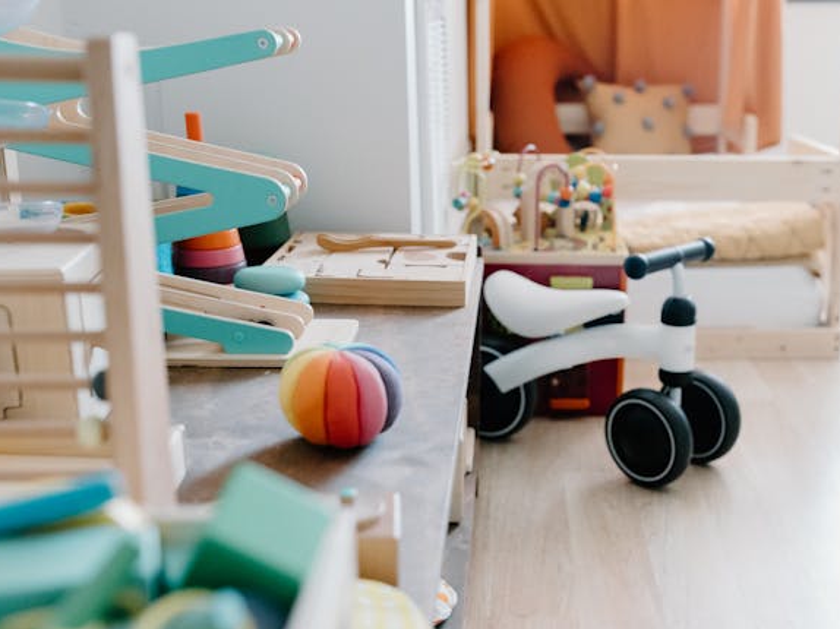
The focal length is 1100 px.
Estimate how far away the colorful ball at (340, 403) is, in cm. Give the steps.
Opposite edges: (278, 397), (401, 397)
Physical size ~ 10.1 cm
Apparent size = 401 - 278 = 123 px
Distance from the camera = focal length * physical size / apparent size = 1100 * 10.1 / 123 = 90.3 cm
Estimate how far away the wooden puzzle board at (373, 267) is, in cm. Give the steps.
Opposite edges: (268, 261), (478, 264)
Physical size ~ 27.2 cm
Apparent size = sqrt((478 - 268)**2 + (264 - 261)**2) = 210 px
Distance from the camera = focal length * physical size / apparent size = 1100 * 27.2 / 210 = 142.5 cm
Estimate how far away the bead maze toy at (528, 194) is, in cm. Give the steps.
Opposite edges: (452, 199), (615, 202)
Physical size ~ 35.6 cm
Apparent size = sqrt((615 - 452)**2 + (202 - 199)**2) = 163 px
Distance from the camera = focal length * physical size / apparent size = 1100 * 35.6 / 163 = 240.2 cm
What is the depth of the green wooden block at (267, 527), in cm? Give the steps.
Opposite edges: (259, 465), (200, 587)
Physical size ~ 5.5 cm
Apparent size = sqrt((259 - 200)**2 + (587 - 465)**2) = 136 px
Distance from the camera = focal length * physical size / apparent size = 1100 * 5.5 / 136 = 44.5 cm
